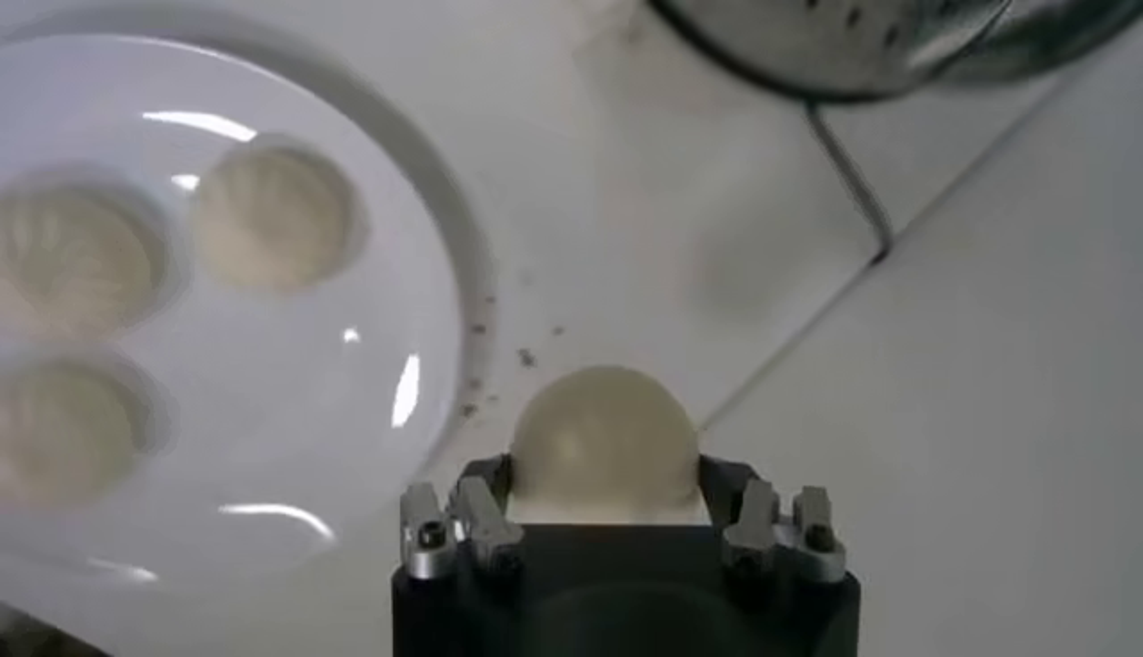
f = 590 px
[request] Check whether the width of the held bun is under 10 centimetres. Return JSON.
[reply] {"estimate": true}
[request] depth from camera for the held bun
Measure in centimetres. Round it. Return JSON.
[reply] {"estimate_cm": 23}
